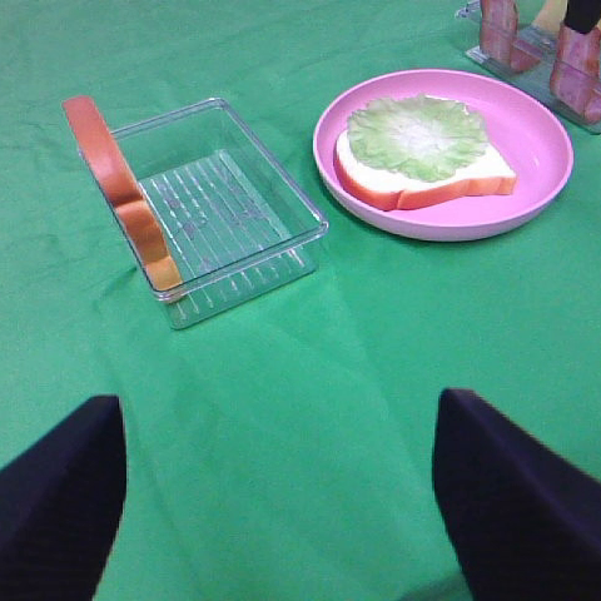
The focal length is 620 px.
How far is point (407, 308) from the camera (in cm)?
44.4
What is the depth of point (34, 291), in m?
0.474
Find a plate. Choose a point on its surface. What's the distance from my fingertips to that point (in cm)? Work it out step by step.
Where the fingertips would meet: pixel (276, 435), depth: about 12.1 cm
Plate: pixel (525, 132), depth: about 54.7 cm
Forward = object depth - fingertip depth = 54.7 - 12.1 = 42.6 cm
Right of the fingertips: about 21.8 cm
Down from the fingertips: about -15.5 cm
Distance = sqrt(forward^2 + right^2 + down^2) = sqrt(42.6^2 + 21.8^2 + (-15.5)^2) = 50.3 cm
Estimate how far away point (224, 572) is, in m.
0.335
